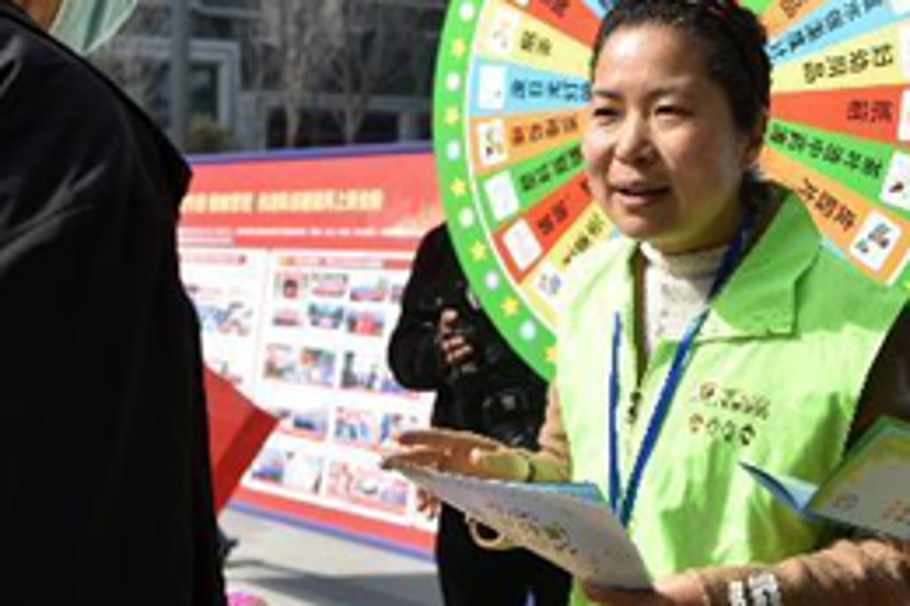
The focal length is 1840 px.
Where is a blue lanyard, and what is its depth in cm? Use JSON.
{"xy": [666, 383], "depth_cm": 140.9}
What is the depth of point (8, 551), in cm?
74.0
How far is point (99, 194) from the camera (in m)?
0.782
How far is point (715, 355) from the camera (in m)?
1.381
